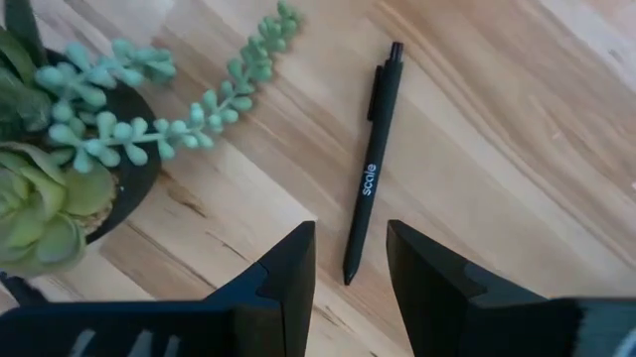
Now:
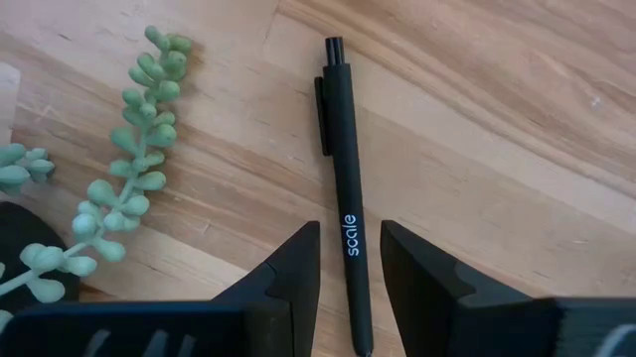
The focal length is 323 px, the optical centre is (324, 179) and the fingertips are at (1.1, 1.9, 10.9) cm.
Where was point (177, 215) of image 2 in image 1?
[247, 134]
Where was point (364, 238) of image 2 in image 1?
[376, 185]
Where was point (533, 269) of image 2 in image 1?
[485, 244]
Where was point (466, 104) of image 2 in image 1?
[472, 113]
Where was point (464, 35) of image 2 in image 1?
[483, 65]
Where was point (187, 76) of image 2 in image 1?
[290, 39]
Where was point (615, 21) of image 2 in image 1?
[582, 86]
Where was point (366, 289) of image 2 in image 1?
[367, 223]
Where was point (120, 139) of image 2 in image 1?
[234, 67]
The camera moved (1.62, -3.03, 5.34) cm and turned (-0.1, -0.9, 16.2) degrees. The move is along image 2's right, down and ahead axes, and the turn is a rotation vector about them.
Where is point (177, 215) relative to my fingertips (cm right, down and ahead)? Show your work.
Match in image 1: (247, 134)
Lens distortion: small
Without the rotation = (247, 134) rotated by (0.1, 0.9, -16.2) degrees = (243, 156)
Parallax in x = 243 - 177 = 66 px
Pixels from centre = 243 - 324 = -81 px
Depth = (focal length × move right - pixels from centre × move ahead) / parallax = (323 × 1.62 - (-81) × 5.34) / 66 = (523.26 - (-432.54)) / 66 = 955.8 / 66 = 14.5 cm
Right of the camera = (x - centre x) × depth / focal length = (177 - 324) × 14.5 / 323 = -6.6 cm
Down from the camera = (y - centre y) × depth / focal length = (215 - 179) × 14.5 / 323 = 1.6 cm
From the fingertips = (right, down, depth) - fingertips = (-6.6, 1.6, 14.5) - (1.1, 1.9, 10.9) = (-7.7, -0.3, 3.6) cm
Would the fingertips close on that exact spot? no
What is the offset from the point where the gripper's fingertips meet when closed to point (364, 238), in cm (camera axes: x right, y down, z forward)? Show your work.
Match in image 1: (376, 185)
Lens distortion: small
Without the rotation = (376, 185) rotated by (0.1, 0.9, -16.2) degrees = (381, 169)
Parallax in y = 169 - 238 = -69 px
Pixels from centre = 169 - 179 = -10 px
Depth = (focal length × move down - pixels from centre × move ahead) / parallax = (323 × (-3.03) - (-10) × 5.34) / (-69) = (-978.69 - (-53.4)) / (-69) = -925.29 / (-69) = 13.4 cm
Right of the camera = (x - centre x) × depth / focal length = (364 - 324) × 13.4 / 323 = 1.7 cm
Down from the camera = (y - centre y) × depth / focal length = (238 - 179) × 13.4 / 323 = 2.4 cm
From the fingertips = (right, down, depth) - fingertips = (1.7, 2.4, 13.4) - (1.1, 1.9, 10.9) = (0.6, 0.5, 2.5) cm
Would the fingertips close on that exact spot? no
